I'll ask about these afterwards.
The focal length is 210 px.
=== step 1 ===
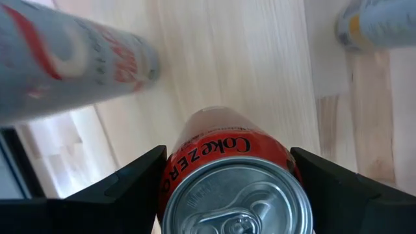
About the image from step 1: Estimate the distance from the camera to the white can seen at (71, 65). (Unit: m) 0.096 m.
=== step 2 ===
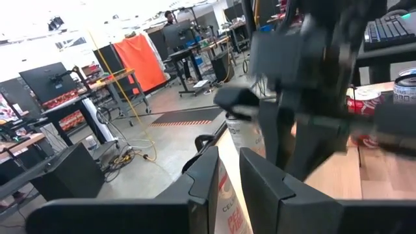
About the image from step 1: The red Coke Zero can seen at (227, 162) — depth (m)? 0.074 m.
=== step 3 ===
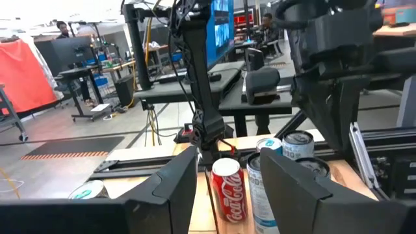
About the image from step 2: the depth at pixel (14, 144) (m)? 2.304 m.
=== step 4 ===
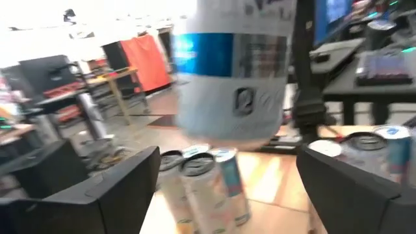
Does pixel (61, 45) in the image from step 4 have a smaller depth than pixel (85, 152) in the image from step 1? No.
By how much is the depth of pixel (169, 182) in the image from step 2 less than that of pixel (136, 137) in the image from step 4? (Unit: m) 1.198 m.
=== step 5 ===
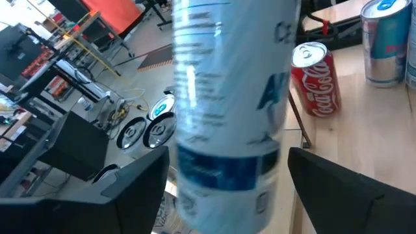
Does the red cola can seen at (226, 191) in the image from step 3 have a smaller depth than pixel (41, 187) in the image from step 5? Yes.
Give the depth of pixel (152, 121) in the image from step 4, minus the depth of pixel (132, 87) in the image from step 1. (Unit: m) 3.805 m.
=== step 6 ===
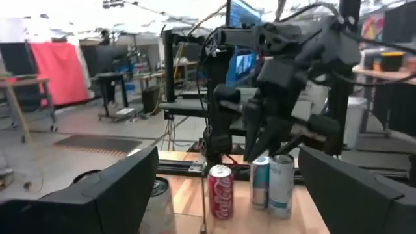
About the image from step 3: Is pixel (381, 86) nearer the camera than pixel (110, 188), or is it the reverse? Pixel (381, 86).
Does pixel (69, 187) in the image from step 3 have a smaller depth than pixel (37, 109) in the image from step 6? Yes.
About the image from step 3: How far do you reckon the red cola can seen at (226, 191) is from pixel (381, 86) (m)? 0.286 m.
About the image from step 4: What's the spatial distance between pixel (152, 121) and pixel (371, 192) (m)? 4.068 m.
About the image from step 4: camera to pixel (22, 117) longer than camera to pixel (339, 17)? Yes.
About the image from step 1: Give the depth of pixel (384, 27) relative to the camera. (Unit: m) 0.158 m.
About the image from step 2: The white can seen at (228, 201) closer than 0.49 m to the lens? Yes.
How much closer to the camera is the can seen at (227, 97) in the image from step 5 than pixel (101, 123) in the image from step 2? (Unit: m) 3.330 m.
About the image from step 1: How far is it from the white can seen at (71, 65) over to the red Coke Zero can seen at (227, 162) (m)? 0.083 m.
